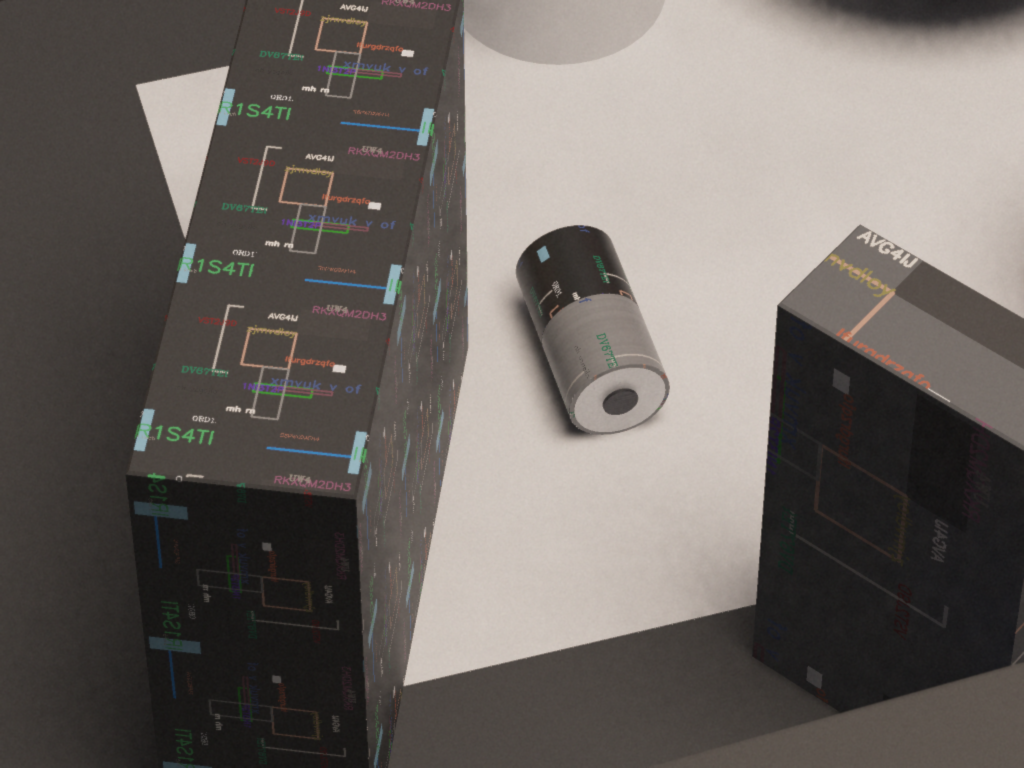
How far away does the battery @ 592,330 sit from the point where this was shot?
1: 2.5 metres
2: 9.2 metres
3: 4.8 metres
4: 1.3 metres
4
How far away from the viewer does point 821,253 sit?
1: 2.5 metres
2: 0.8 metres
3: 4.6 metres
4: 1.4 metres
4
Between point 690,158 and point 391,393, which is at greater depth?
1: point 690,158
2: point 391,393
1
i need the depth for point 841,312
1: 1.1 metres
2: 0.7 metres
1
Estimate the distance between the camera and point 233,627.
1: 2.3 metres
2: 1.2 metres
2
